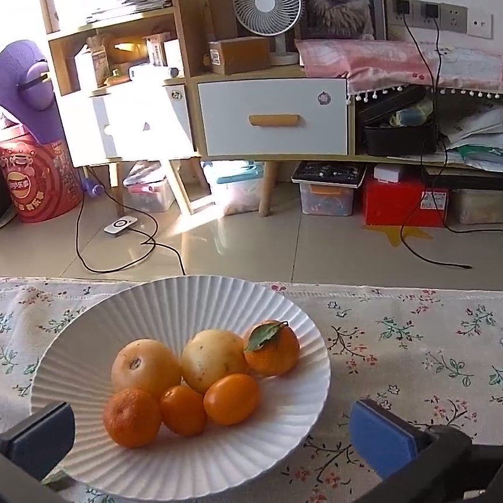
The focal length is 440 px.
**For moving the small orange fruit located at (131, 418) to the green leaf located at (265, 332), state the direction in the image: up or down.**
up

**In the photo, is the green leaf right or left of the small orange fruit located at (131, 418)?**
right

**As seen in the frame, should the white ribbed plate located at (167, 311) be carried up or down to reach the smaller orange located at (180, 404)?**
down

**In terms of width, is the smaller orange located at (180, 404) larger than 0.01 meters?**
yes

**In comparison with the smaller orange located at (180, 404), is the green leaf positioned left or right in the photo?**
right

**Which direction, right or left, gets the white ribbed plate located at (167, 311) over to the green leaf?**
right

